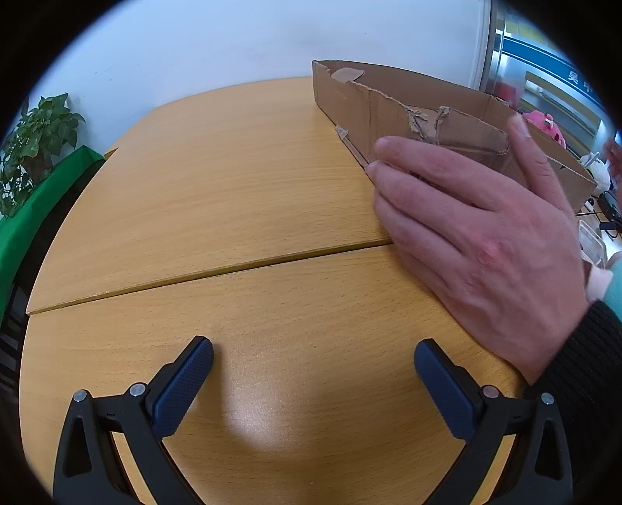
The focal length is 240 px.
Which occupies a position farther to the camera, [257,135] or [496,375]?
[257,135]

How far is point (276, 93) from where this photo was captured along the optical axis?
450 mm

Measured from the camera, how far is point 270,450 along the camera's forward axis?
91 mm

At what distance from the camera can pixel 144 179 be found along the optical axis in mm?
239

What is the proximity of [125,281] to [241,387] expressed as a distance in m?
0.130

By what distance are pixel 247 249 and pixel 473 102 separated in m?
0.595

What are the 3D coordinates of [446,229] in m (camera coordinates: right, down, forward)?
(0.063, -0.018, 0.099)

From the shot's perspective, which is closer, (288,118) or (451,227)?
(451,227)

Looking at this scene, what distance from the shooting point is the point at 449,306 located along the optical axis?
0.418 feet

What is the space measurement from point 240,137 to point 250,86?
1.534 ft

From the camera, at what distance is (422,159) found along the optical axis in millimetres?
99

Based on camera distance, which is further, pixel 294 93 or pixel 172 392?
pixel 294 93

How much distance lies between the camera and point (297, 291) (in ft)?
0.473

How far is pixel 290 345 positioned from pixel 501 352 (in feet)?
0.415

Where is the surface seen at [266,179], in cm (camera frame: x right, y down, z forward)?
(-4.4, -8.5, 21.4)

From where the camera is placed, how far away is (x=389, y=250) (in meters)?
0.162

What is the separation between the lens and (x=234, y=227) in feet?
0.578
